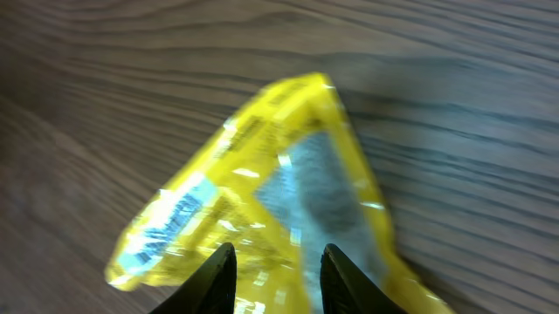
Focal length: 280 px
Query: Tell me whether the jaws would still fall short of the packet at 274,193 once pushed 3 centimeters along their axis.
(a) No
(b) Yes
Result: b
